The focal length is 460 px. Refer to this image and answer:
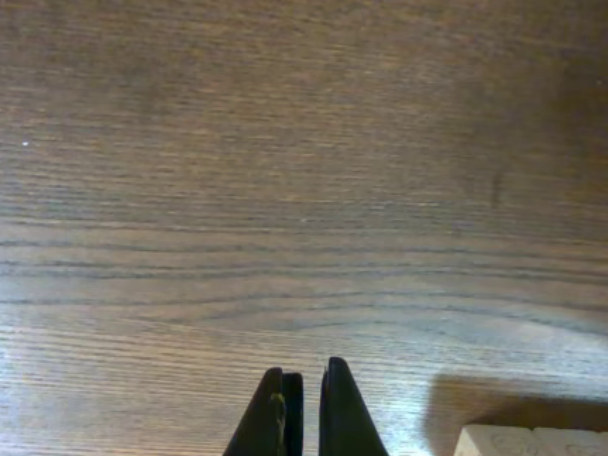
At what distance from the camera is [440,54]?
0.476 feet

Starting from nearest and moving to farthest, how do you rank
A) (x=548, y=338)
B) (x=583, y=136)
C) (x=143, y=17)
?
1. (x=143, y=17)
2. (x=583, y=136)
3. (x=548, y=338)

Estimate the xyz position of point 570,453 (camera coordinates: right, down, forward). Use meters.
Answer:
(0.103, 0.087, 0.177)

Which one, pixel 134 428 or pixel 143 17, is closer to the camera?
pixel 143 17

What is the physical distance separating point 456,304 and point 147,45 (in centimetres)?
13.7

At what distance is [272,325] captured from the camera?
0.17m

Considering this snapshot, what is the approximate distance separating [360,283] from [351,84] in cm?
6.8

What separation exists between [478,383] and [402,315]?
0.04 meters

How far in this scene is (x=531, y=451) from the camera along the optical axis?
0.18m

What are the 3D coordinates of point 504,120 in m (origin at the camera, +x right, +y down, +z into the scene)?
(0.067, -0.036, 0.153)

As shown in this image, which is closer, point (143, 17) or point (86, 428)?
point (143, 17)

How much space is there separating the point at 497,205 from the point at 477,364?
0.06m

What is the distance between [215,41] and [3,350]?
129 millimetres

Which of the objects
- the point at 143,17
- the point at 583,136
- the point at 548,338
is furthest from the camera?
the point at 548,338

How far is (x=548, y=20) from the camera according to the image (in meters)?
0.15

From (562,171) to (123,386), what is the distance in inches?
6.88

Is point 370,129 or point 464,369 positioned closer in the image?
point 370,129

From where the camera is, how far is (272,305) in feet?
0.54

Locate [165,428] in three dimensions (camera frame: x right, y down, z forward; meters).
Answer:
(-0.053, 0.077, 0.173)

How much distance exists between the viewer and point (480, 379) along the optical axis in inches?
7.12

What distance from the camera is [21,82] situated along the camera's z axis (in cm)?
13.5

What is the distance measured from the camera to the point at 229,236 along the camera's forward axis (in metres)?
0.15

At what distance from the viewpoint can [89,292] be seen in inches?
6.10
